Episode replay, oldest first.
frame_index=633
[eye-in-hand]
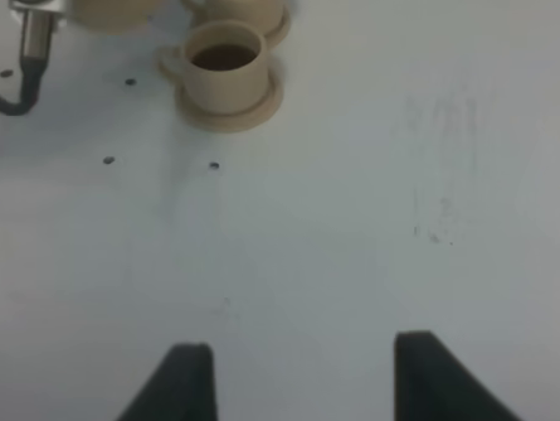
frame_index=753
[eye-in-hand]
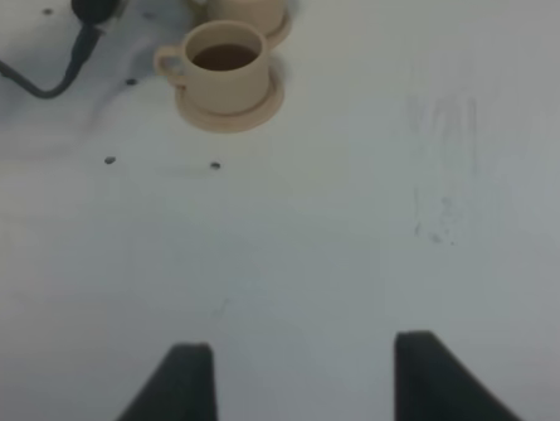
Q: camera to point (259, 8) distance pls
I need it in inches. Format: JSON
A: {"estimate_in": 20.4}
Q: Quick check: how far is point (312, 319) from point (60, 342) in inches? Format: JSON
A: {"estimate_in": 5.3}
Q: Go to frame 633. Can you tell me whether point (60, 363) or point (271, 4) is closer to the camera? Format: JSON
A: {"estimate": "point (60, 363)"}
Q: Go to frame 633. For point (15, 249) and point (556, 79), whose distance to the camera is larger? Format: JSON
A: {"estimate": "point (556, 79)"}
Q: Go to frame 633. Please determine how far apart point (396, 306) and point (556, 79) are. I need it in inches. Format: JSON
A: {"estimate_in": 8.5}
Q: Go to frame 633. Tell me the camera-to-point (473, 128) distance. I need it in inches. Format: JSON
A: {"estimate_in": 19.3}
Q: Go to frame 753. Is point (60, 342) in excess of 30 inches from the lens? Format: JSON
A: {"estimate": false}
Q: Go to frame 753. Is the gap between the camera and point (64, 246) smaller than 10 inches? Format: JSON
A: {"estimate": false}
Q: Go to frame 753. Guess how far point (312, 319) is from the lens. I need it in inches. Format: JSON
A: {"estimate_in": 16.0}
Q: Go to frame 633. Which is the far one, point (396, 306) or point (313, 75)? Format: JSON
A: {"estimate": "point (313, 75)"}
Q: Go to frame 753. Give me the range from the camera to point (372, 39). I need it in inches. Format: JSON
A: {"estimate_in": 21.7}
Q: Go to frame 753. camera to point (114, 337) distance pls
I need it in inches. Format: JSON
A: {"estimate_in": 15.8}
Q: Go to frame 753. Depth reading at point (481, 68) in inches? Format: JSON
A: {"estimate_in": 20.7}
